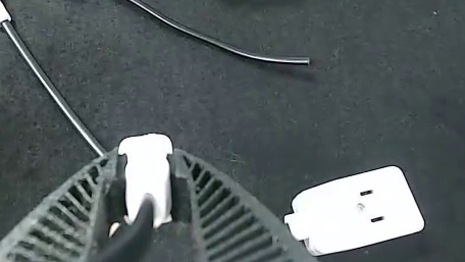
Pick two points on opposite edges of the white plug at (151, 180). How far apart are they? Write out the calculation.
Physical size ≈ 1.2 cm
Endpoints: (125, 180), (169, 180)
Size in the image = 169 − 125 = 44 px
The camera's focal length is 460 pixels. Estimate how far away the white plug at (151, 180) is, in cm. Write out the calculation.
Distance = focal length × physical size ÷ size in the image = 460 × 1.2 ÷ 44 = 12.5 cm
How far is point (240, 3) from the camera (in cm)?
27.1
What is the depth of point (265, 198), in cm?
22.2
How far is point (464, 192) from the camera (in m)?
0.224
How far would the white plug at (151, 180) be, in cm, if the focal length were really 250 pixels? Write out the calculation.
Distance = focal length × physical size ÷ size in the image = 250 × 1.2 ÷ 44 = 6.8 cm
